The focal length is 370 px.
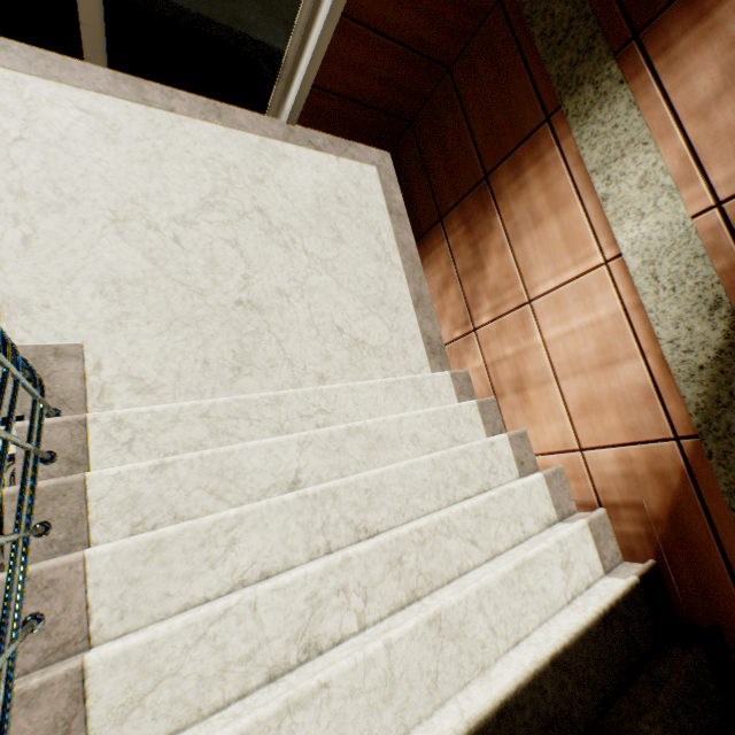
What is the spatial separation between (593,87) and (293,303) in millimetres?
2139

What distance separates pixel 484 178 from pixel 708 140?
4.23 ft

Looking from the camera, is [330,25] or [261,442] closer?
[261,442]

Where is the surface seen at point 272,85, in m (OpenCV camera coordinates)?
(-0.74, -2.21, 2.88)

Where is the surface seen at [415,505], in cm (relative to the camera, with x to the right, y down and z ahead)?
(25, 73, 194)

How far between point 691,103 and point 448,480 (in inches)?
86.1

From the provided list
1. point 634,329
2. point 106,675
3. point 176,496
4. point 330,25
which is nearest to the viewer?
point 106,675

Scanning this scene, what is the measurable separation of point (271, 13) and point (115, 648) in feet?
11.3

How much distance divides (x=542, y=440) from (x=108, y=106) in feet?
11.5

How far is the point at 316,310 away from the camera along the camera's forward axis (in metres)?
2.62

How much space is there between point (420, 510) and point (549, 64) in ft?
8.94

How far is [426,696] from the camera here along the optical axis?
1.32m

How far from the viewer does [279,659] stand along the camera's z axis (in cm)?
128

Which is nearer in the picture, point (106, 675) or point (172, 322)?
point (106, 675)

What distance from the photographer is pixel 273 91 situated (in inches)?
115

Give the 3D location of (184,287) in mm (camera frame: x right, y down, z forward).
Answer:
(-1093, -476, 2193)

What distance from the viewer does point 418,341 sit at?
119 inches

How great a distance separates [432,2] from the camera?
95.3 inches

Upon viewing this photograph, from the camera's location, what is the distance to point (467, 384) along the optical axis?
292 cm

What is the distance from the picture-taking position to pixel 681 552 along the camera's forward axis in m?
1.89

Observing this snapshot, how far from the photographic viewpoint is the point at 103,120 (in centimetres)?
225

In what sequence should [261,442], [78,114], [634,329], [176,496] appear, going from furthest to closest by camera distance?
1. [78,114]
2. [634,329]
3. [261,442]
4. [176,496]

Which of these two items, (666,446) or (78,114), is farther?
(78,114)
